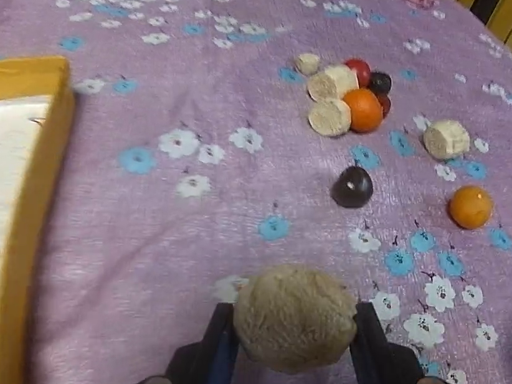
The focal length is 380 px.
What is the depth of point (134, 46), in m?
0.31
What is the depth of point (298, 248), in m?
0.22
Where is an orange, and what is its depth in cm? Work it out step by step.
Pixel: (365, 107)
Edges: (358, 88), (370, 131)
Span in the image = √((370 - 358)² + (131 - 88)²) = 45 px
Actual span ≈ 3.4 cm
Depth = focal length × actual span / span in the image = 380 × 3.4 / 45 = 28.7 cm
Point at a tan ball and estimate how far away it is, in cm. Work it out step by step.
Pixel: (292, 318)
Edges: (233, 319), (352, 319)
Span in the image = 352 - 233 = 119 px
Actual span ≈ 3.3 cm
Depth = focal length × actual span / span in the image = 380 × 3.3 / 119 = 10.5 cm
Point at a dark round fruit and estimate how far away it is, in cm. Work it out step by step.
Pixel: (354, 188)
Edges: (341, 205), (366, 170)
Span in the image = √((366 - 341)² + (205 - 170)²) = 43 px
Actual span ≈ 2.8 cm
Depth = focal length × actual span / span in the image = 380 × 2.8 / 43 = 24.7 cm
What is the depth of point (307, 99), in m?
0.31
